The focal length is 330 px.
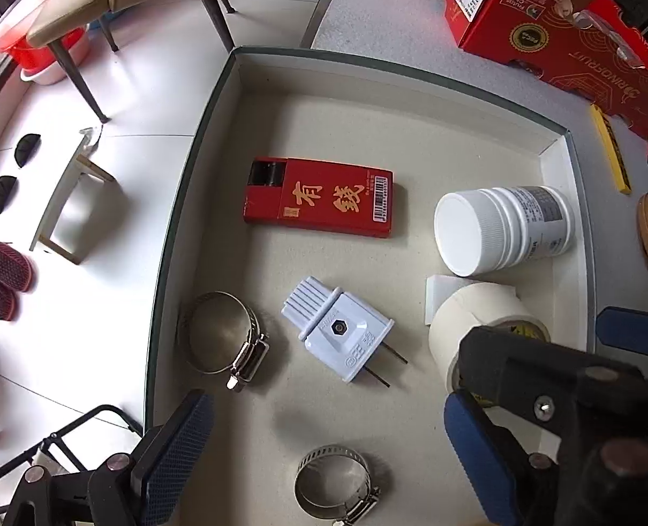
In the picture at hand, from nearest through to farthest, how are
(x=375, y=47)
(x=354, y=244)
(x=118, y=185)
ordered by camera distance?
(x=354, y=244) → (x=375, y=47) → (x=118, y=185)

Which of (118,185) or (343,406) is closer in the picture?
(343,406)

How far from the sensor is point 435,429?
0.139m

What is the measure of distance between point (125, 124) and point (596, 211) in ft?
3.374

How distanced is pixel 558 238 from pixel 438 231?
2.48 inches

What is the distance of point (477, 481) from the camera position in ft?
0.222

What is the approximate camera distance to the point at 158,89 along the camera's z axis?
797 mm

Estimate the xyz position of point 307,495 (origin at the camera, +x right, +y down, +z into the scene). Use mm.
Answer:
(-8, 108, 126)

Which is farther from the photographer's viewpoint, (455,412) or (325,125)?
(325,125)

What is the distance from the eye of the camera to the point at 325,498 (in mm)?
126

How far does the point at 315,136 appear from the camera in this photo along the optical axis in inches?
6.67

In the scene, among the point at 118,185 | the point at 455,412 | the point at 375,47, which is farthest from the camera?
the point at 118,185

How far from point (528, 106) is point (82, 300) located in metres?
0.887

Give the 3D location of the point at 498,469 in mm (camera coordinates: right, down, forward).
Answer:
(43, 48, 59)

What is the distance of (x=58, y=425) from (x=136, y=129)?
0.816m

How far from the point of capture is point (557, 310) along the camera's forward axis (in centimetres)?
16.0

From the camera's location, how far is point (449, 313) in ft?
0.422

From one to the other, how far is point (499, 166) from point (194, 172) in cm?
17.2

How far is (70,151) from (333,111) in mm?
683

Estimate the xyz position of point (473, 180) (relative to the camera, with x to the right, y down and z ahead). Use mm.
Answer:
(86, -50, 173)

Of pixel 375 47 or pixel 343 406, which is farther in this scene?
pixel 375 47

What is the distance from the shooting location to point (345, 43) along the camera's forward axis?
197mm

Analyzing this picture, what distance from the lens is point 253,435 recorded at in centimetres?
13.1
